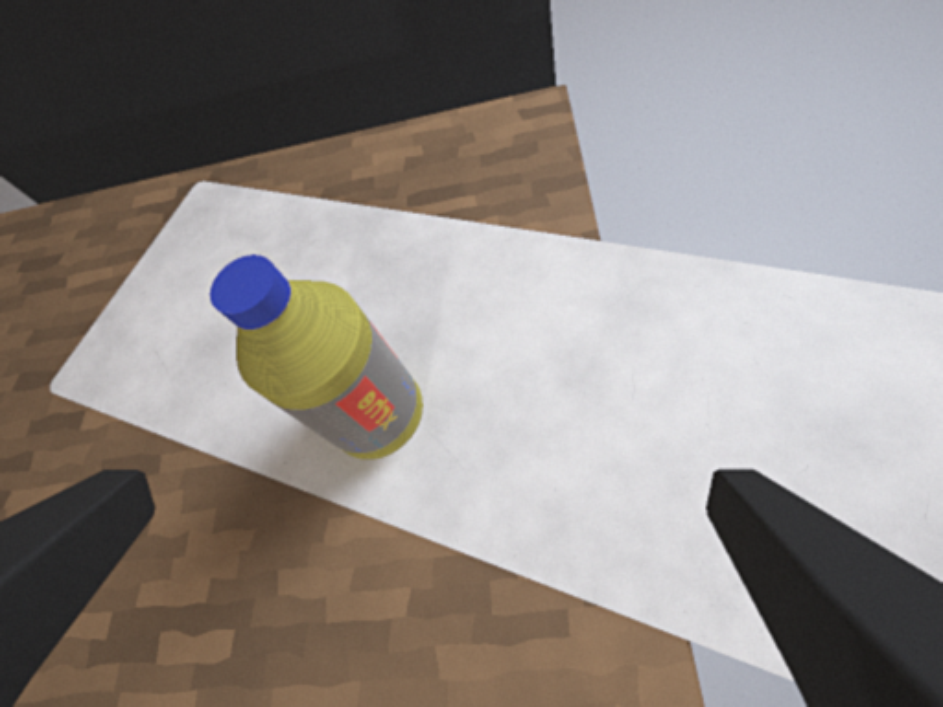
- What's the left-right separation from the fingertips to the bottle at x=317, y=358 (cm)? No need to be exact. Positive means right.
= -6
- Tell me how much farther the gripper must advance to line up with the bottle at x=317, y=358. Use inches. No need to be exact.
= 5
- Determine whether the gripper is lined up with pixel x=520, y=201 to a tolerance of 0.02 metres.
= Nope
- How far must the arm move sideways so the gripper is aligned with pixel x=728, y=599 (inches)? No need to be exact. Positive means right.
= 5
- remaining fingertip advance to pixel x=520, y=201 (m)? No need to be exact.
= 0.34
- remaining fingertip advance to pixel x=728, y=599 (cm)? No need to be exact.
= 11
